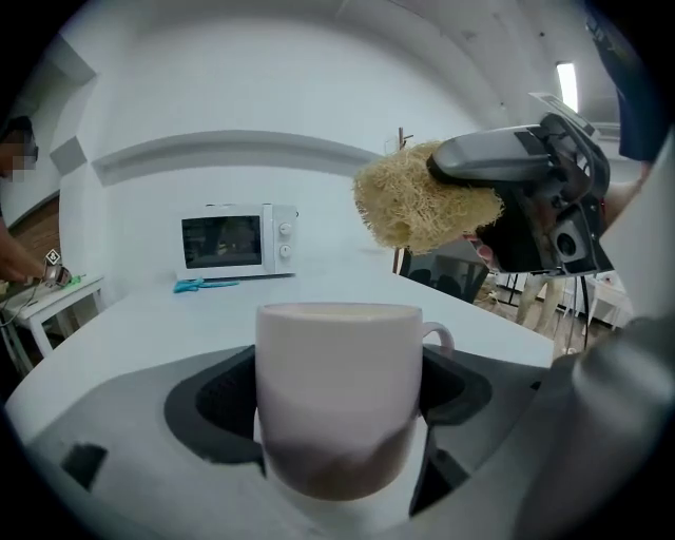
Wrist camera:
pixel (357,268) z-depth: 72 centimetres
pixel (422,271) distance to camera: 77 centimetres
point-to-point distance pixel (445,172)–pixel (239,283): 56 centimetres
closer to viewer pixel (468,300) vs pixel (445,172): pixel (445,172)
pixel (422,271) → pixel (474,312) length: 48 centimetres
camera depth of pixel (474,312): 31 centimetres
nearer of pixel (464,214) and pixel (239,283): pixel (464,214)
pixel (357,268) distance from pixel (464,214): 65 centimetres
